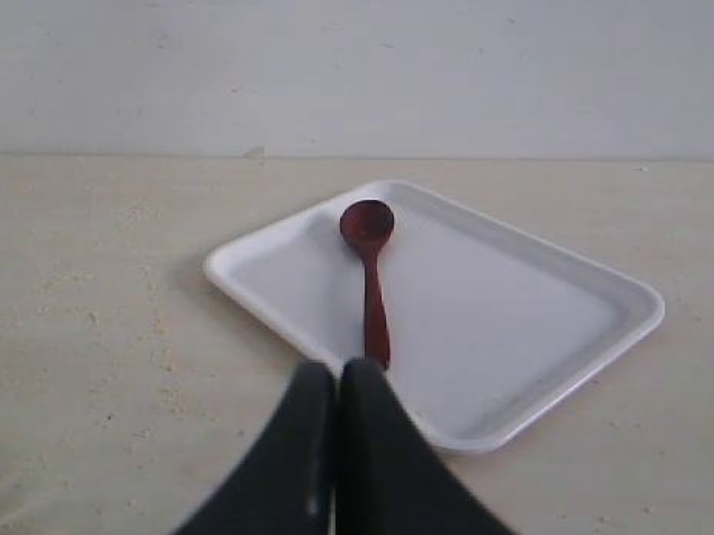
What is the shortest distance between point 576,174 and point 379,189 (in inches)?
6.68

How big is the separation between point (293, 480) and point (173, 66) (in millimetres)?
649

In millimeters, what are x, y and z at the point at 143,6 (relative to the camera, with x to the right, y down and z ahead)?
(-186, -228, 649)

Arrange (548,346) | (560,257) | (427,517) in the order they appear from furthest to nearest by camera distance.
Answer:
1. (560,257)
2. (548,346)
3. (427,517)

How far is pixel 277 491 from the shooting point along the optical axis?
81 mm

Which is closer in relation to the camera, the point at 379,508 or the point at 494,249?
the point at 379,508

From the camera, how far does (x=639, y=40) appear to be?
0.602 metres

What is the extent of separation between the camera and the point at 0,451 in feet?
1.335

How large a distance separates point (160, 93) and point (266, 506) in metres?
0.667

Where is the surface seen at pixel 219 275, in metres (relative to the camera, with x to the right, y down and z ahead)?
(-0.095, 0.006, 0.522)

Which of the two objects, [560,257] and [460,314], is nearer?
[460,314]

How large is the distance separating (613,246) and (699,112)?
0.174 meters

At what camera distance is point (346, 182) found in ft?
2.155

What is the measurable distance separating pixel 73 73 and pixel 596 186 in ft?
1.578

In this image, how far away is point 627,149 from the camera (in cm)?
65.7

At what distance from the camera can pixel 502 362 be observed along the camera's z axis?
1.455ft

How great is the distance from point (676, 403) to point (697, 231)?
0.627ft

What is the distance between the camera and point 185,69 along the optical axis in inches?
26.63

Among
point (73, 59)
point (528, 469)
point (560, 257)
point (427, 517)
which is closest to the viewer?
point (427, 517)

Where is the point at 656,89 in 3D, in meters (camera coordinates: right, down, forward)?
(0.245, -0.146, 0.623)

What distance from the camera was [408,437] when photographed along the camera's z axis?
0.093m

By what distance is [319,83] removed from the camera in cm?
66.4

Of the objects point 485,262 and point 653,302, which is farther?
point 485,262
